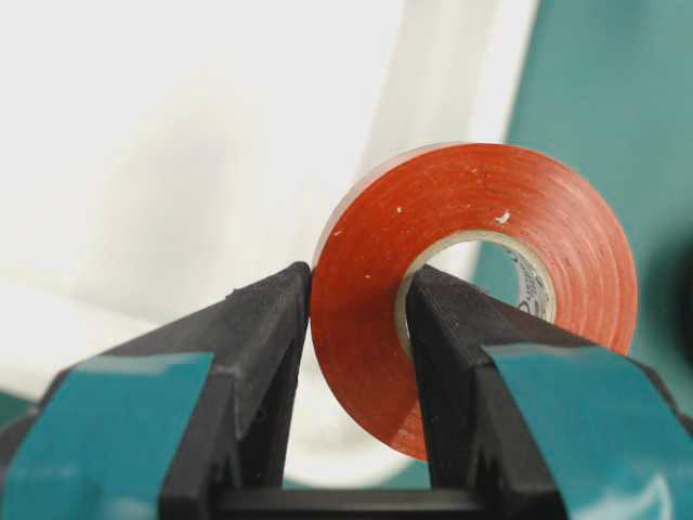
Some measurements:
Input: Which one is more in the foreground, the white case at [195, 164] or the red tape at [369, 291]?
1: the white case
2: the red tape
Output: 2
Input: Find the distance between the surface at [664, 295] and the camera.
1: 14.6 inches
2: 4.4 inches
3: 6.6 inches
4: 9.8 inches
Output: 4
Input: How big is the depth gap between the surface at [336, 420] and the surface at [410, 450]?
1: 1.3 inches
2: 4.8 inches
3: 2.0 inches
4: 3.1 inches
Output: 4
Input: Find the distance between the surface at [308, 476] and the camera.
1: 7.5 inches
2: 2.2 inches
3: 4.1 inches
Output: 1
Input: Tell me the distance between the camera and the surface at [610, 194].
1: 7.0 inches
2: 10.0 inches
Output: 2
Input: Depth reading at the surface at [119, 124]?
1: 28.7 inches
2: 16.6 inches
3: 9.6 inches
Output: 3
